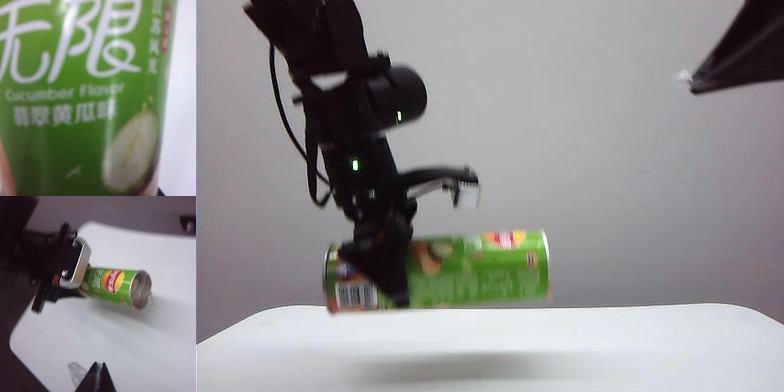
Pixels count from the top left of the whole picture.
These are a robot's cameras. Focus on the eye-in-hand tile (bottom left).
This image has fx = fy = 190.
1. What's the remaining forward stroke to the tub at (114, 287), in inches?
7.6 inches.
